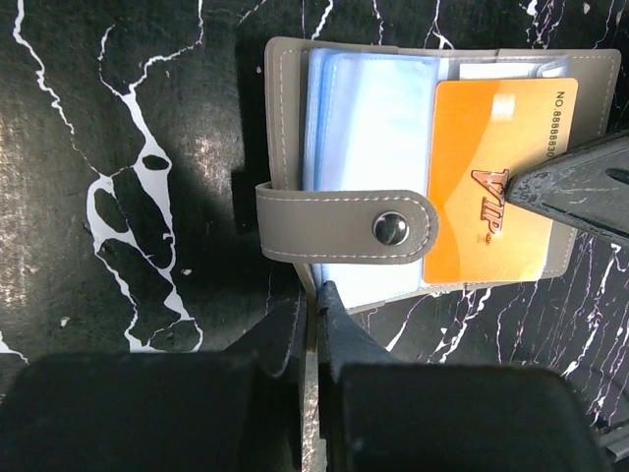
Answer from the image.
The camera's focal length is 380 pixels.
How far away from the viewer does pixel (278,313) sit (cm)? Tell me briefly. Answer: Relative to the camera, pixel (278,313) sits at a depth of 10.6 cm.
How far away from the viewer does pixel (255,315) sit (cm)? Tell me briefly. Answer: Relative to the camera, pixel (255,315) sits at a depth of 14.8 cm.
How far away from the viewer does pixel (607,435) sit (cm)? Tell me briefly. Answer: Relative to the camera, pixel (607,435) sits at a depth of 33.7 cm.
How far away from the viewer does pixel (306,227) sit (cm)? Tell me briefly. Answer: Relative to the camera, pixel (306,227) sits at a depth of 10.8 cm.
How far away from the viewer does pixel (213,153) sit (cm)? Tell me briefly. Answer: Relative to the camera, pixel (213,153) sits at a depth of 12.4 cm.
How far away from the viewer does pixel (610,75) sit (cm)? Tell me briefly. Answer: Relative to the camera, pixel (610,75) sits at a depth of 15.5 cm.
